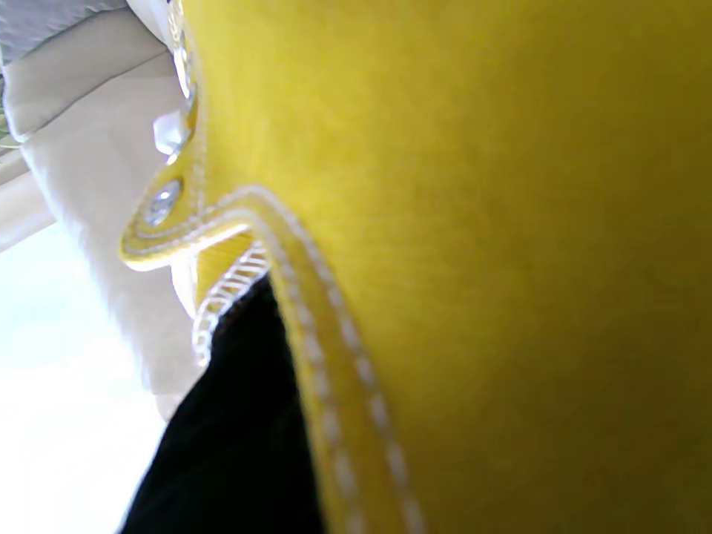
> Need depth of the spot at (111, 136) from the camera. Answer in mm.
449 mm
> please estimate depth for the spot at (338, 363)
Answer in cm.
5.5 cm
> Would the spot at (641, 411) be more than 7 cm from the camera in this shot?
Nope
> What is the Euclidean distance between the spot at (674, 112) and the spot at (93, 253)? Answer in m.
0.475 m
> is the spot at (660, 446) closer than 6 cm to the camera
Yep
